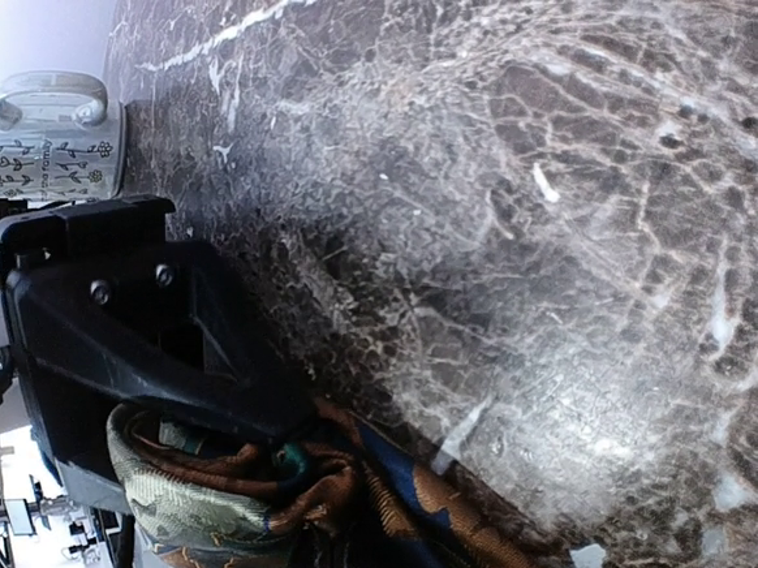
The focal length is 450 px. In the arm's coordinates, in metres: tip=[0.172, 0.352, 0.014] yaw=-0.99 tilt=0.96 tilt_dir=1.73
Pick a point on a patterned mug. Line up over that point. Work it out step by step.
Patterned mug: pixel (50, 129)
Spot straight below the gripper: (331, 539)
Gap right in the picture ≈ -0.268 m
Gap up in the picture ≈ 0.168 m
Picture right, in the arm's axes = (cos(yaw), sin(yaw)) = (cos(-0.99), sin(-0.99)) = (0.549, -0.836)
Picture up, in the arm's axes = (-sin(yaw), cos(yaw)) = (0.836, 0.549)
Move = gap right × picture right + gap up × picture up = -0.268 × (0.549, -0.836) + 0.168 × (0.836, 0.549) = (-0.007, 0.316) m
New position = tip + move = (0.172, 0.352) + (-0.007, 0.316) = (0.165, 0.668) m
Length of the move = √((-0.007)² + 0.316²) = 0.316 m
Lined up already (within 0.02 m)? 0.316 ≥ 0.02, so no
